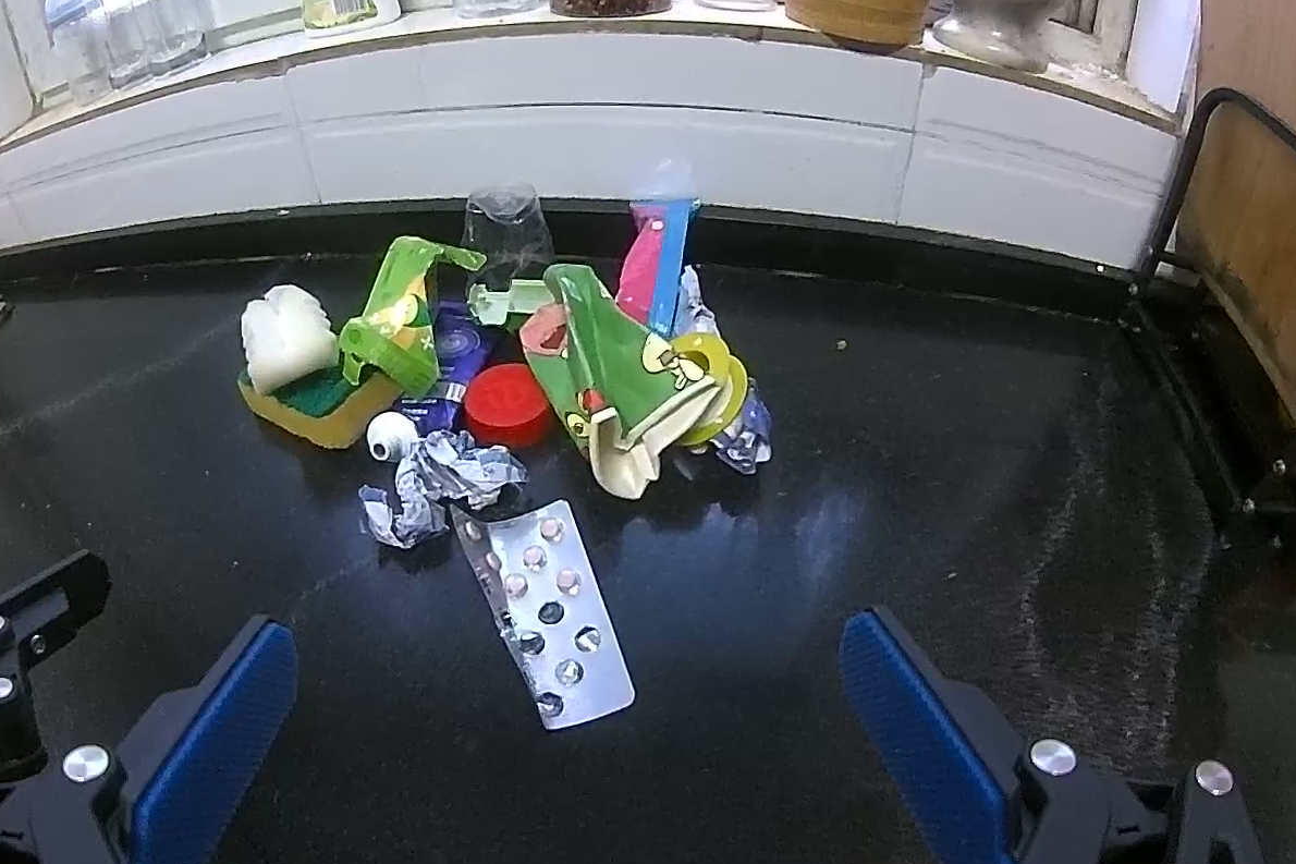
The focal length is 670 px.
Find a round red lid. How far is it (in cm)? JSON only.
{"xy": [509, 411], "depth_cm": 34.9}
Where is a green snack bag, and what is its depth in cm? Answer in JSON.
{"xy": [388, 337], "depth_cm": 33.1}
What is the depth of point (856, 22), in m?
0.314
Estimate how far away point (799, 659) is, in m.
0.259
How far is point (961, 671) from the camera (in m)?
0.244
